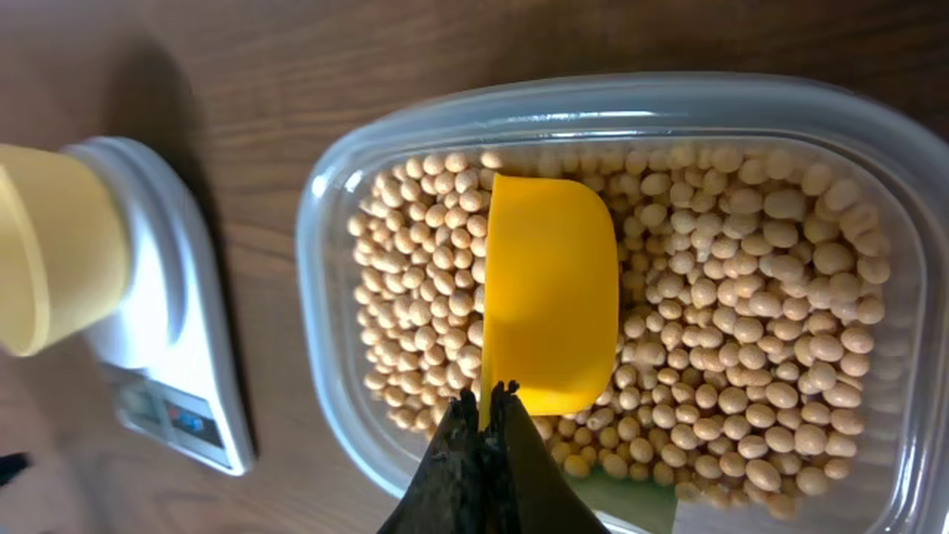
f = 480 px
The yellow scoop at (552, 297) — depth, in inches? Somewhere near 4.4 in.
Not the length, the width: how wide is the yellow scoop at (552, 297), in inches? I'd say 1.3 in.
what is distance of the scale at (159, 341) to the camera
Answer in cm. About 29.1 cm from the camera.
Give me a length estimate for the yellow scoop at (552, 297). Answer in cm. It's about 5.7 cm long.
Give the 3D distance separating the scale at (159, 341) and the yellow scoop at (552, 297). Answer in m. Around 0.278 m, point to point.
